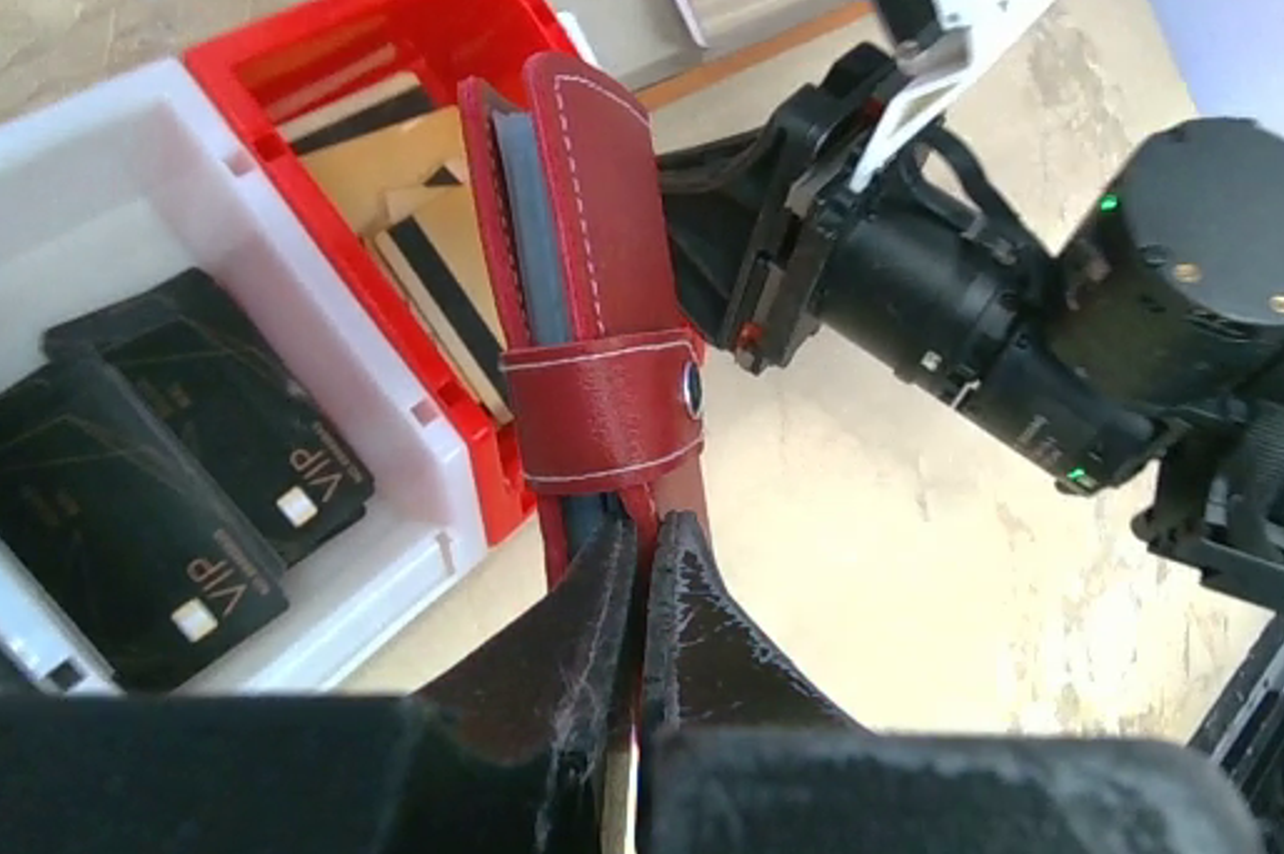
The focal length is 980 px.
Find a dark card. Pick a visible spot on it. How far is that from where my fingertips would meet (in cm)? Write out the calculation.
Where the fingertips would meet: at (655, 534), depth ≈ 14.8 cm
Dark card: at (88, 488), depth ≈ 28.1 cm
Ahead = object depth - fingertip depth = 28.1 - 14.8 = 13.3 cm
Right of the fingertips ≈ -17.3 cm
Down from the fingertips ≈ 1.0 cm
Distance = √(ahead² + right² + down²) = √(13.3² + (-17.3)² + 1.0²) = 21.8 cm
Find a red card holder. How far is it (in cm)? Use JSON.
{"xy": [605, 405], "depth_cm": 13.6}
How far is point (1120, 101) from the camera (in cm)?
68.6
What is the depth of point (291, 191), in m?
0.28
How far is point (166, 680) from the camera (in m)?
0.28
